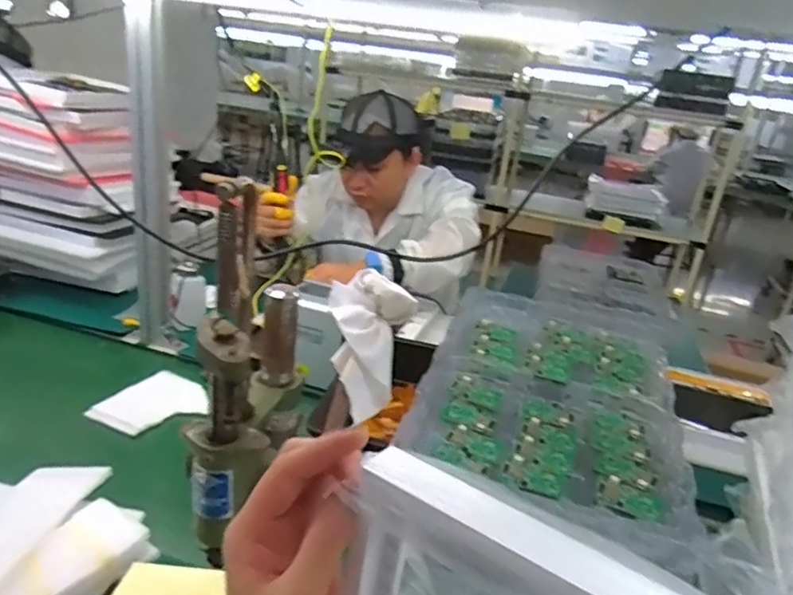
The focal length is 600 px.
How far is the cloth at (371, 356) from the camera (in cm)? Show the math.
Endpoints: (394, 284), (352, 425)
Actual size ≈ 12.6 cm
Size in pixels = √((394 - 352)² + (425 - 284)²) = 147 px
Distance = focal length × actual size / size in pixels = 600 × 12.6 / 147 = 51.4 cm
